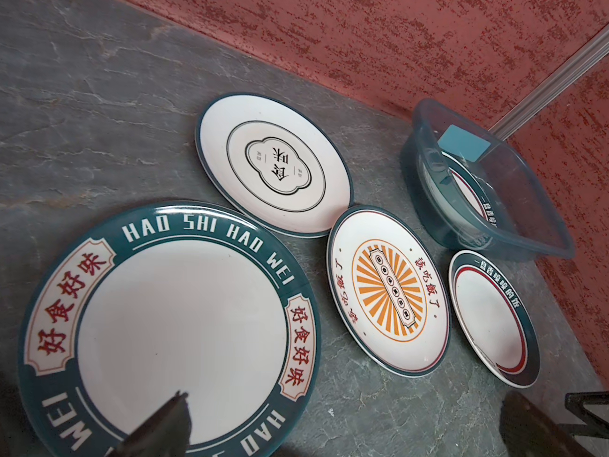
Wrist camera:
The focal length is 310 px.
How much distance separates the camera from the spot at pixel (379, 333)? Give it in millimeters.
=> Roughly 309 mm from the viewpoint.
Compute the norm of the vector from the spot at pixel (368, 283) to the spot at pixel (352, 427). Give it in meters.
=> They're about 0.129 m apart.
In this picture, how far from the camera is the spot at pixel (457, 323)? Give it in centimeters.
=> About 38.7 cm.
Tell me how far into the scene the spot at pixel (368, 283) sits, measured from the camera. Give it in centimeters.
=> Around 33.4 cm.
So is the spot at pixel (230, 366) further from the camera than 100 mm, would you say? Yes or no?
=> yes
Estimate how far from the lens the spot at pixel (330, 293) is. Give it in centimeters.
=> Maybe 31.5 cm.
